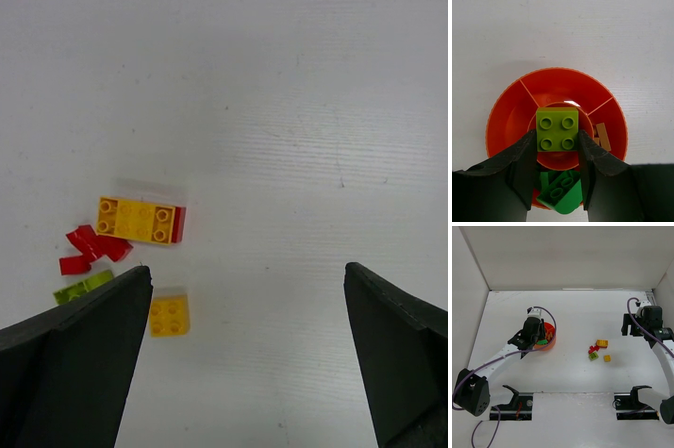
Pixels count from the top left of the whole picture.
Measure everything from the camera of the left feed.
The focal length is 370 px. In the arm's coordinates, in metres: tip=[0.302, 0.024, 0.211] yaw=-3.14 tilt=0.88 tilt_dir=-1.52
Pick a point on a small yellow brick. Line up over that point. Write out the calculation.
Small yellow brick: at (168, 314)
Spot straight below the gripper: (268, 247)
Offset right in the picture: about -0.086 m
Offset up in the picture: about -0.057 m
Picture right, in the arm's axes = (cos(yaw), sin(yaw)) = (cos(-3.14), sin(-3.14)) = (-1.000, -0.002)
Picture up, in the arm's axes = (-sin(yaw), cos(yaw)) = (0.002, -1.000)
Move = offset right * picture right + offset up * picture up = -0.086 * (-1.000, -0.002) + (-0.057) * (0.002, -1.000) = (0.086, 0.057) m
Goal = tip + move = (0.302, 0.024) + (0.086, 0.057) = (0.388, 0.081) m
Length of the move = sqrt(0.086^2 + 0.057^2) = 0.103 m
Already lined up (within 0.02 m)? 0.103 >= 0.02, so no
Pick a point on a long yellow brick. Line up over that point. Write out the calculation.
Long yellow brick: at (135, 220)
Spot straight below the gripper: (268, 247)
Offset right in the picture: about -0.105 m
Offset up in the picture: about 0.025 m
Picture right, in the arm's axes = (cos(yaw), sin(yaw)) = (cos(-3.14), sin(-3.14)) = (-1.000, -0.002)
Picture up, in the arm's axes = (-sin(yaw), cos(yaw)) = (0.002, -1.000)
Move = offset right * picture right + offset up * picture up = -0.105 * (-1.000, -0.002) + 0.025 * (0.002, -1.000) = (0.105, -0.025) m
Goal = tip + move = (0.302, 0.024) + (0.105, -0.025) = (0.407, -0.001) m
Length of the move = sqrt(0.105^2 + (-0.025)^2) = 0.108 m
Already lined up (within 0.02 m)? 0.108 >= 0.02, so no
